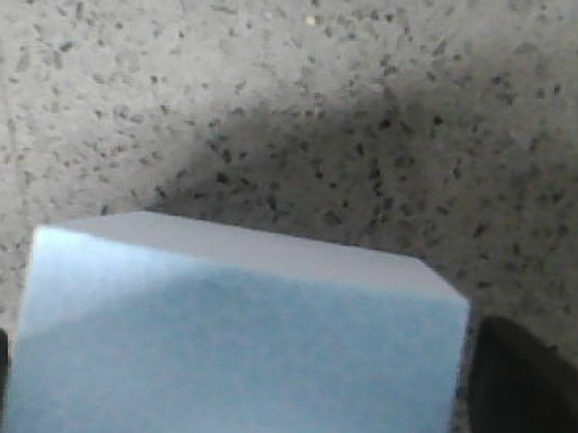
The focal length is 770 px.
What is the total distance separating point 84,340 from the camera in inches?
4.15

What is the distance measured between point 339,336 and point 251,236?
4.8 centimetres

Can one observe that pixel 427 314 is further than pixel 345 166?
No

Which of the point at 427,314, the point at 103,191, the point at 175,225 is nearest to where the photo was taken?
the point at 427,314

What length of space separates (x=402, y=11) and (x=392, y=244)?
0.049m

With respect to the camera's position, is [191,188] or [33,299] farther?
[191,188]

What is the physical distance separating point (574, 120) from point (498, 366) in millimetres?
72

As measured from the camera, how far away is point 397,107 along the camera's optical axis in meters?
0.163

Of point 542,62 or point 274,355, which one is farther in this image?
point 542,62

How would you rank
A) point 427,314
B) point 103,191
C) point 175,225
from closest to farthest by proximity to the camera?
point 427,314 < point 175,225 < point 103,191

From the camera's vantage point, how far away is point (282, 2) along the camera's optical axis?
0.163 meters

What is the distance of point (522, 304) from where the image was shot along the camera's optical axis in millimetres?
163

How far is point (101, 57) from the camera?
0.165m

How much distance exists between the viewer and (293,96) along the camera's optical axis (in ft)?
0.537

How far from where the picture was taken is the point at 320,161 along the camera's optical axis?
0.164 metres

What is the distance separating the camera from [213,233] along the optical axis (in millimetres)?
140

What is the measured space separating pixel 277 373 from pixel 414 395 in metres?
0.018

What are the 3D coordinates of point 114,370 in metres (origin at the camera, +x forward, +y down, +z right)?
(0.105, 0.021, -0.024)

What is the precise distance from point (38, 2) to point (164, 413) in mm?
103

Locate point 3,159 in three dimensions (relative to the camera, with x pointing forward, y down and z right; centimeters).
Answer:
(16.7, -1.2, -6.3)

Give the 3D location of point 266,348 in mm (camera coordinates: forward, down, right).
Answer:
(105, 18, -3)

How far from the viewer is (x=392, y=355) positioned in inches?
4.10

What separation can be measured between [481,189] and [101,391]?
0.091m
